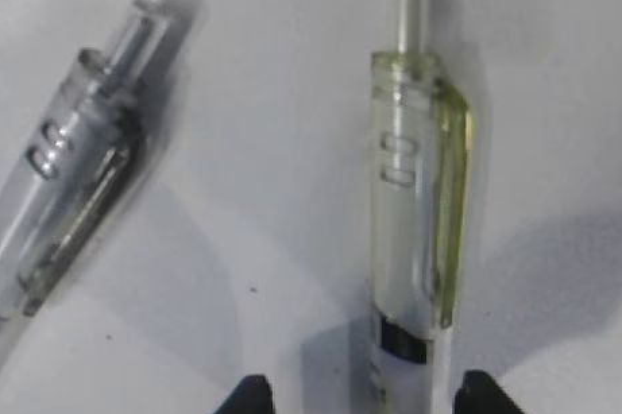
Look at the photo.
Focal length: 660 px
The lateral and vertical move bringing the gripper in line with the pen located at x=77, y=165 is 44 millimetres to the left and 43 millimetres up.
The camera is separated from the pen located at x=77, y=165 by 105 millimetres.
